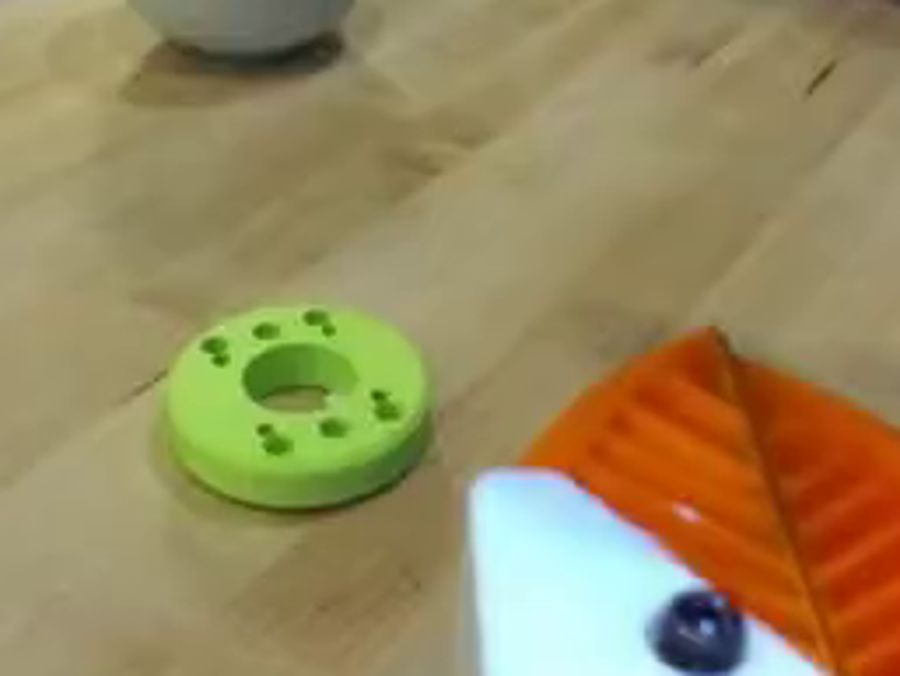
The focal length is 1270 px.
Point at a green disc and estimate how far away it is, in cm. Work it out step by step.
Position in the image: (299, 380)
Edge pixels: (166, 406), (428, 406)
Size in the image = 428 - 166 = 262 px
Physical size ~ 8.6 cm
Depth = focal length * physical size / size in the image = 1270 * 8.6 / 262 = 41.7 cm
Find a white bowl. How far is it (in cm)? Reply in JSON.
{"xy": [253, 1], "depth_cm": 62.2}
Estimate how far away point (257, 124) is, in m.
0.619
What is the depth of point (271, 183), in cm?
57.2
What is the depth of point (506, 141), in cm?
61.1
